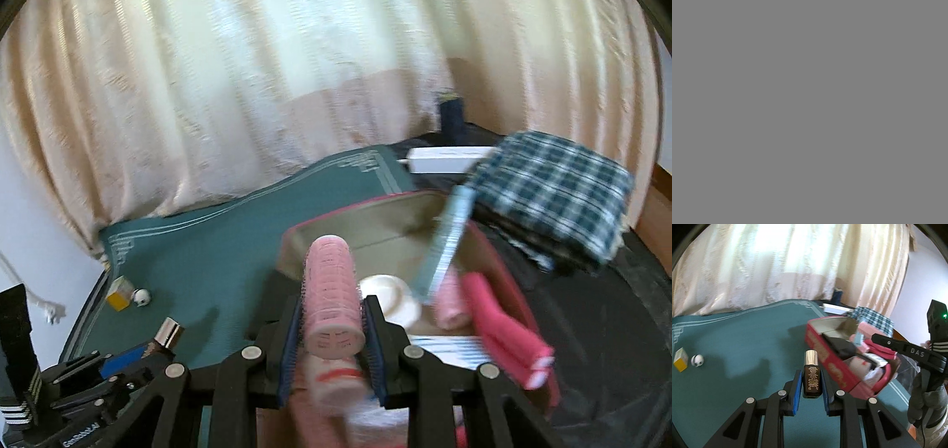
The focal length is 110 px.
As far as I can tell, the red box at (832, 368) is 0.223 meters from the camera.
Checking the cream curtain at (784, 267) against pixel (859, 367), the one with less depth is pixel (859, 367).
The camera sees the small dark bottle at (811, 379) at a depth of 0.106 meters.
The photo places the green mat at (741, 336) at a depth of 0.277 meters.
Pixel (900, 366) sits 0.283 meters from the camera.
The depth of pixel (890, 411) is 0.166 meters.
